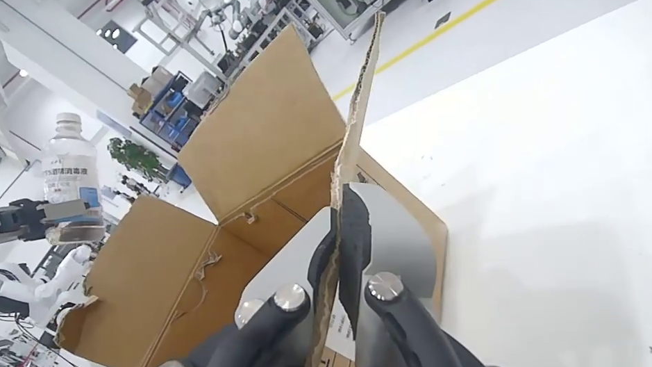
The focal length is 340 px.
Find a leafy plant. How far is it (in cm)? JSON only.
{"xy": [140, 160], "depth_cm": 619.3}
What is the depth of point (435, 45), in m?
2.104
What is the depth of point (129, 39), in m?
5.776
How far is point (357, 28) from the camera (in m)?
3.607
